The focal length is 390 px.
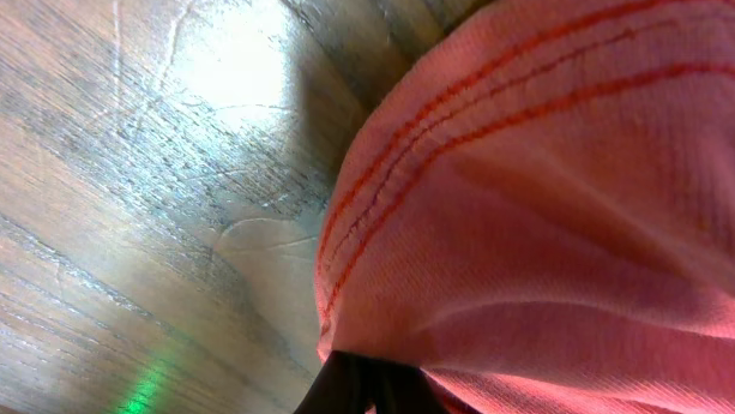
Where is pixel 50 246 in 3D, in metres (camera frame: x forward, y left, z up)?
(0.088, 0.072, -0.009)

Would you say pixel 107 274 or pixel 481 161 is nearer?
pixel 481 161

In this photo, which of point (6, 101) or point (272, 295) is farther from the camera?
point (272, 295)

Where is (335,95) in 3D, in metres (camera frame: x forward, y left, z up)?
(0.064, 0.005, 0.018)

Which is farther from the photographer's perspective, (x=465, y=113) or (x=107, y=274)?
(x=107, y=274)

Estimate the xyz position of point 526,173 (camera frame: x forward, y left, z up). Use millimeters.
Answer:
(71, -29, 6)

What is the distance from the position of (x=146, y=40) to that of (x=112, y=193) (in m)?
0.03

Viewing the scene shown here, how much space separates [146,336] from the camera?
105mm

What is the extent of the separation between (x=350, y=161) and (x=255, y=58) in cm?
2.3

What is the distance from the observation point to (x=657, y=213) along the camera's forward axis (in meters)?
0.07

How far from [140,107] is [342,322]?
0.06 m

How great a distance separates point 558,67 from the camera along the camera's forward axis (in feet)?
0.20

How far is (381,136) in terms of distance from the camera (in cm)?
6.8

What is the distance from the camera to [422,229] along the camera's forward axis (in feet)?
0.25

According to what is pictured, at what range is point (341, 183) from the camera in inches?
2.87

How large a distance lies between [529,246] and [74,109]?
8.8cm

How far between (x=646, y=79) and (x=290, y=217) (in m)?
0.07

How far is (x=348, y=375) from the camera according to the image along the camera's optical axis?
0.07 meters

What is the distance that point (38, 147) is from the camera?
0.07m

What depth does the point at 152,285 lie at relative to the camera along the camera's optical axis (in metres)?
0.09

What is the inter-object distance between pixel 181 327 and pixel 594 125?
0.344 ft
